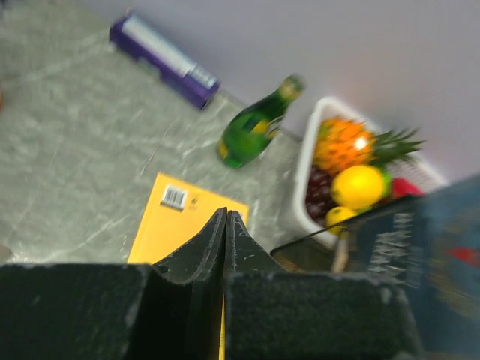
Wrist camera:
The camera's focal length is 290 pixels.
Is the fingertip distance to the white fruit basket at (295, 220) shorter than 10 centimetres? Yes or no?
no
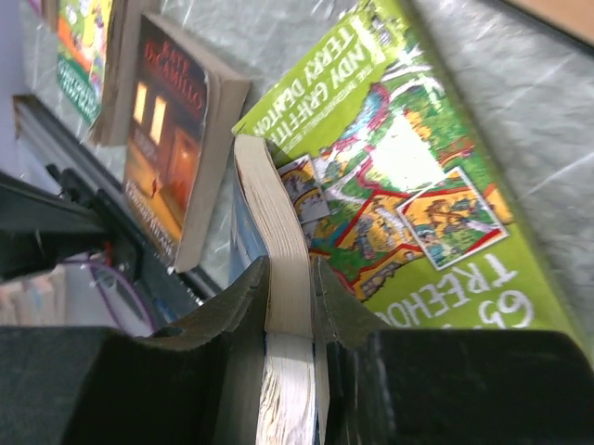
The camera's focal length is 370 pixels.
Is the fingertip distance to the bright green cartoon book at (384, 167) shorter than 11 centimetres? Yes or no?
yes
